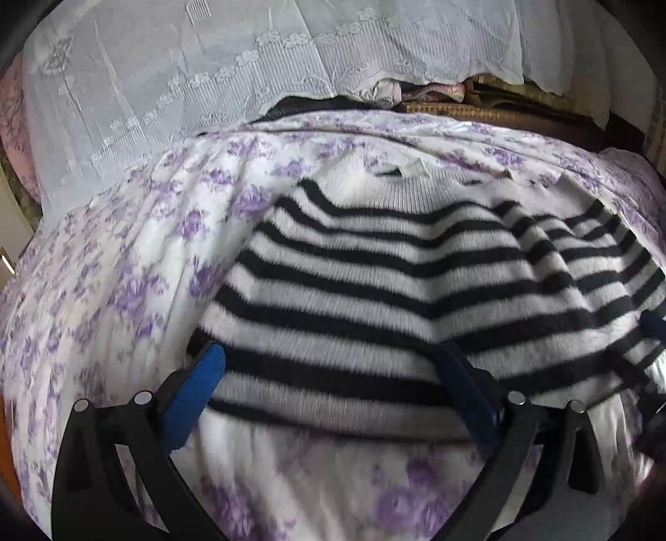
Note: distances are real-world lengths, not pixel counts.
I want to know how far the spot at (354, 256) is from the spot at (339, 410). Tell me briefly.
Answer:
Around 10.0 centimeters.
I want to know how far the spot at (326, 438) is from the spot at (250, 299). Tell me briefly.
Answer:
Around 8.5 centimeters.
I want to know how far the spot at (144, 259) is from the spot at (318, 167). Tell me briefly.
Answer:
Around 22.3 centimeters.
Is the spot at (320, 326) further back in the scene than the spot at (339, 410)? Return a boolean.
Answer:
true
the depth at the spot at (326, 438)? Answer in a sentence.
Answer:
I'd say 9.5 centimeters.
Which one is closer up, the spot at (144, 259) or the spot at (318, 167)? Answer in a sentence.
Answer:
The spot at (144, 259) is nearer the lens.
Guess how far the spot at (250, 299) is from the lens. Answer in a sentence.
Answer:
Its depth is about 14.0 centimeters.
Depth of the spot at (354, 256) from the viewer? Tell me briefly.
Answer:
17.0 centimeters, roughly.
